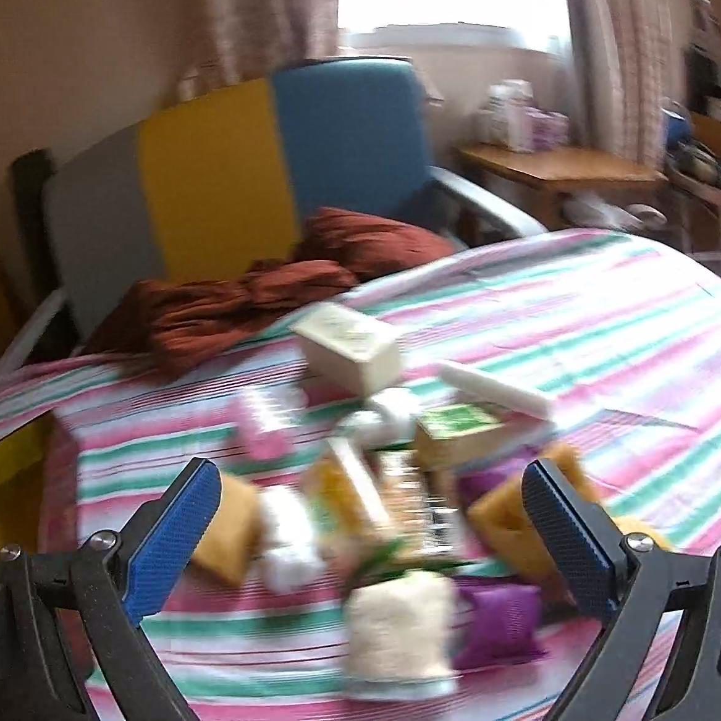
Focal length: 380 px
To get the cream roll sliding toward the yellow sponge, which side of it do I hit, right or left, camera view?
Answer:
right
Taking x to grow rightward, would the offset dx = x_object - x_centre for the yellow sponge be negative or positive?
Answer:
negative
